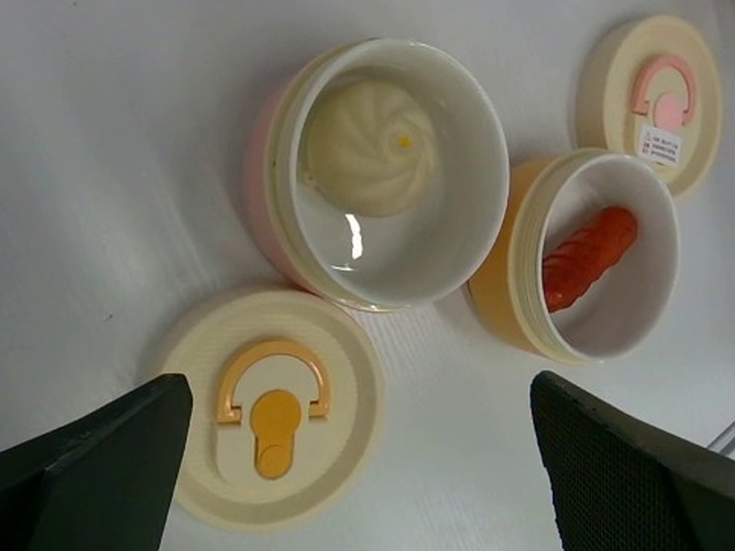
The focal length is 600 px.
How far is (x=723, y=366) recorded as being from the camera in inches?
18.36

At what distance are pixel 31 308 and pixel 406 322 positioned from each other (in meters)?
0.178

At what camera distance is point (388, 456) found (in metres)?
0.319

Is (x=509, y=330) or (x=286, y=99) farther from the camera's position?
(x=509, y=330)

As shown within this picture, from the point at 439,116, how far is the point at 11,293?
0.196 m

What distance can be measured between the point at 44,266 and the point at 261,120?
0.105 metres

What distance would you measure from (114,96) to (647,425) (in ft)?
0.745

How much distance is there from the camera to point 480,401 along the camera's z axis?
0.348m

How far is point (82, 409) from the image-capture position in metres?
0.242

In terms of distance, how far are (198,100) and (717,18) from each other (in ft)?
1.212

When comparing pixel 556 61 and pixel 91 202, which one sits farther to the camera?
pixel 556 61

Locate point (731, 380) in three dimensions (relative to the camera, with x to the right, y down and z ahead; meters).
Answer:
(0.290, 0.084, 0.473)

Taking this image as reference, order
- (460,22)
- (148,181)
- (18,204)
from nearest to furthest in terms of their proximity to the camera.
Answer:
(18,204) → (148,181) → (460,22)

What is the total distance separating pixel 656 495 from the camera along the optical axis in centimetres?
8.4

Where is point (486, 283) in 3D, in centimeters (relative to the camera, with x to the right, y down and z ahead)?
(6.2, 0.4, 31.3)

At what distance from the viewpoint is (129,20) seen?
0.794 ft

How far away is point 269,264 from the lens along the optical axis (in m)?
0.279

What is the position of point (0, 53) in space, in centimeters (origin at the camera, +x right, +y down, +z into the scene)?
(-13.7, -8.3, 22.1)

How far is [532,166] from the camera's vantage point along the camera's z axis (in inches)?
12.58

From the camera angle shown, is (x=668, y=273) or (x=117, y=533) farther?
(x=668, y=273)

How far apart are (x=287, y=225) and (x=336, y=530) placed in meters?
0.172

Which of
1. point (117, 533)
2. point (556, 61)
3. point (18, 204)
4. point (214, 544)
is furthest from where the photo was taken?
point (556, 61)

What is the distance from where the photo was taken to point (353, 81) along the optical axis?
0.823ft
